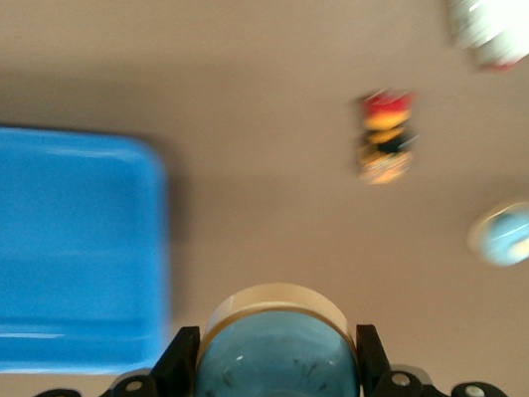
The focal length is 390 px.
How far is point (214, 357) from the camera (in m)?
0.126
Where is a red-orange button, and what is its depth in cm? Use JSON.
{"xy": [385, 138], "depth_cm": 34.8}
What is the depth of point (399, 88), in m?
0.359
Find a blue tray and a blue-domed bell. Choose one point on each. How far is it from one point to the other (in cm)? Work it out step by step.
Blue tray: pixel (62, 259), depth ≈ 39.3 cm
Blue-domed bell: pixel (277, 378), depth ≈ 11.9 cm
Gap across the image ≈ 24.0 cm
Depth gap = 39.3 − 11.9 = 27.4 cm
Distance = √(gap across the image² + depth gap²) = √(24.0² + 27.4²) = 36.4 cm
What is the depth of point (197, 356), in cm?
14.8
